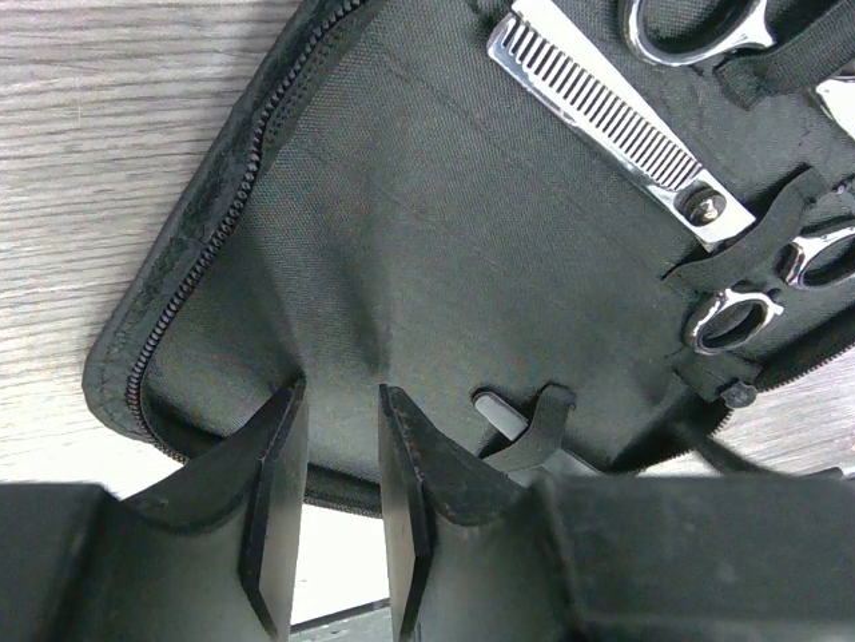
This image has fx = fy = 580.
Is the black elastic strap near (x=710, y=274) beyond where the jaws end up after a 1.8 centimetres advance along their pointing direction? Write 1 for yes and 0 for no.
1
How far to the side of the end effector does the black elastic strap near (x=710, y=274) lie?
Right 10.3 centimetres.
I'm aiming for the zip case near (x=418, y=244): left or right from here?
Right.
